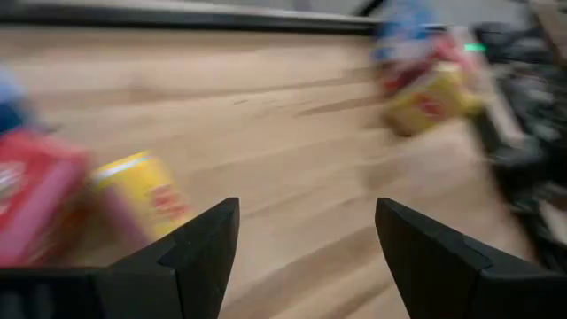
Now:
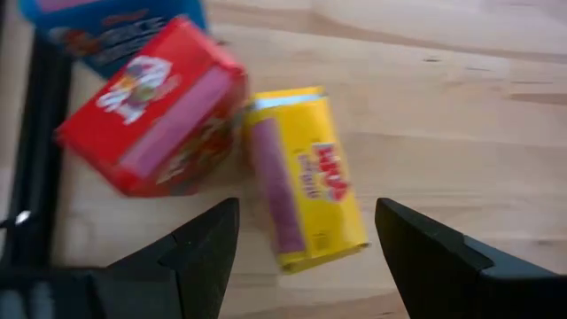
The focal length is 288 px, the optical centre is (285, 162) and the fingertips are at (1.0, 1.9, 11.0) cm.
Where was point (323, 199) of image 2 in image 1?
[165, 222]
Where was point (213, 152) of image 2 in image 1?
[75, 223]
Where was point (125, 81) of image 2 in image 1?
out of view
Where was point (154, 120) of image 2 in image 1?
[20, 209]
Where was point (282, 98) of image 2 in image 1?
[120, 165]
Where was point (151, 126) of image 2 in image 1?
[17, 214]
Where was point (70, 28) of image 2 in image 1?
out of view
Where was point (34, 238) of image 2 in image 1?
out of view
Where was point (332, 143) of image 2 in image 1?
[164, 186]
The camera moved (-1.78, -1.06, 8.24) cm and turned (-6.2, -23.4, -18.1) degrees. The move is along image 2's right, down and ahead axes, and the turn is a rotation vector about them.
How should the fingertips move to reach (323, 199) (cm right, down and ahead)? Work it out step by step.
Same point in image 1: (165, 222)
Lens distortion: small
Corrected for the turn = (165, 222) rotated by (6.2, 23.4, 18.1) degrees = (281, 168)
Shift in x = 281 - 323 = -42 px
Pixels from centre = 281 - 285 = -4 px
Depth = (focal length · move right - pixels from centre · move ahead) / shift = (288 · (-1.78) - (-4) · 8.24) / (-42) = (-512.64 - (-32.96)) / (-42) = -479.68 / (-42) = 11.4 cm
Right of the camera = (x - centre x) · depth / focal length = (323 - 285) · 11.4 / 288 = 1.5 cm
Down from the camera = (y - centre y) · depth / focal length = (199 - 162) · 11.4 / 288 = 1.5 cm
From the fingertips = (right, down, depth) - fingertips = (1.5, 1.5, 11.4) - (1.0, 1.9, 11.0) = (0.5, -0.4, 0.4) cm
Between the fingers? maybe
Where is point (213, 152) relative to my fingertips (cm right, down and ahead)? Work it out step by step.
Same point in image 1: (75, 223)
Lens distortion: small
Corrected for the turn = (75, 223) rotated by (6.2, 23.4, 18.1) degrees = (217, 144)
Shift in y = 144 - 152 = -8 px, too small to triangulate
Depth ≈ 18.7 cm
Right of the camera = (x - centre x) · depth / focal length = (213 - 285) · 18.7 / 288 = -4.7 cm
Down from the camera = (y - centre y) · depth / focal length = (152 - 162) · 18.7 / 288 = -0.6 cm
From the fingertips = (right, down, depth) - fingertips = (-4.7, -0.6, 18.7) - (1.0, 1.9, 11.0) = (-5.7, -2.5, 7.7) cm
Between the fingers? no
